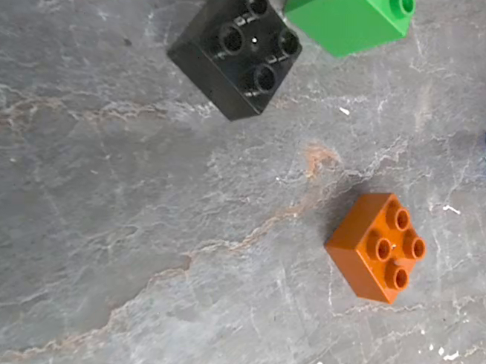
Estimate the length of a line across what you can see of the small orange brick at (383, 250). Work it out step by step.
Physical size ≈ 3.5 cm
Edge pixels: (342, 221), (412, 271)
Apparent size = √((412 - 342)² + (271 - 221)²) = 86 px
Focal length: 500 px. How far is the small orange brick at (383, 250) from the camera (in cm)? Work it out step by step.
Depth = focal length × physical size / apparent size = 500 × 3.5 / 86 = 20.3 cm
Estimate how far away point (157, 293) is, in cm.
16.1
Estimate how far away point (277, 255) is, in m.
0.19
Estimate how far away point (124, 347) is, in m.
0.15
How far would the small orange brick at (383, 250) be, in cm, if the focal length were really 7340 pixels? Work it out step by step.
Depth = focal length × physical size / apparent size = 7340 × 3.5 / 86 = 298.7 cm
